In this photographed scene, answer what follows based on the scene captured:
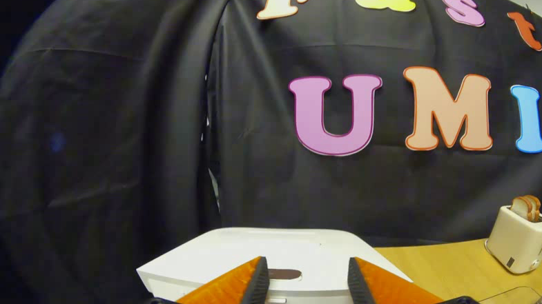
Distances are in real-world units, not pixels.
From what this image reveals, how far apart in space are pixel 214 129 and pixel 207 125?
3.2 centimetres

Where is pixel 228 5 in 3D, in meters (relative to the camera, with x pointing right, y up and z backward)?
(-0.221, 0.721, -0.747)

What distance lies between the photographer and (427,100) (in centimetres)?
49.7

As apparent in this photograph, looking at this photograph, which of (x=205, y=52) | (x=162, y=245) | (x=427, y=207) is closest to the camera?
(x=427, y=207)

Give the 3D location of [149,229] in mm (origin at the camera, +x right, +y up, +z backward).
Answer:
(-369, -246, -545)

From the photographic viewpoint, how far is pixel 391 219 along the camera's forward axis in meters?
0.569

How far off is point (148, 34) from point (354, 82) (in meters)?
0.644

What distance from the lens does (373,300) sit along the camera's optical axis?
0.247 feet

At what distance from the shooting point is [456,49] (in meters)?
0.433

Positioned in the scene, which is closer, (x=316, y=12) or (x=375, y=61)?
(x=375, y=61)

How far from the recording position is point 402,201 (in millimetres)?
552

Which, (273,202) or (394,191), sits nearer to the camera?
(394,191)

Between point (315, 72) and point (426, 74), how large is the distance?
347mm

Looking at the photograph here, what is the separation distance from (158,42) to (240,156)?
51.7 centimetres

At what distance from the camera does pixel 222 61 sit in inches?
29.24

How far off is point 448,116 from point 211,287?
68.3 centimetres

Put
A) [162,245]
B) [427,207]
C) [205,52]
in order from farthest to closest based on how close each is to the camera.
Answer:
1. [205,52]
2. [162,245]
3. [427,207]

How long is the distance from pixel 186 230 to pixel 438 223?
82.3 cm

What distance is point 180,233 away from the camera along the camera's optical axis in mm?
654

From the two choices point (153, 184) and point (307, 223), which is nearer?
point (153, 184)

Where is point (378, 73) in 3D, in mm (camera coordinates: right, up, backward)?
(307, 272, -562)

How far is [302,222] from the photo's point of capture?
0.685 meters

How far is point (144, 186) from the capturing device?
543mm
